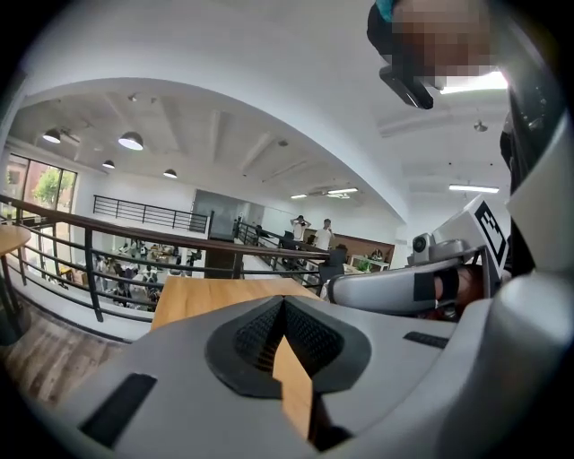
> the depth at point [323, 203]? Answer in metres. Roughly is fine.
6.34
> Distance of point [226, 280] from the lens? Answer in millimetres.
891
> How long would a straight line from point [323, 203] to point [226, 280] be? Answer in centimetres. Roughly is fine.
612
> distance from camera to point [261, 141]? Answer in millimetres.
3640
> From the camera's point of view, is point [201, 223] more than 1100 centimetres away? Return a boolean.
false
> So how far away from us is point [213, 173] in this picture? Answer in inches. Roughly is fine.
217
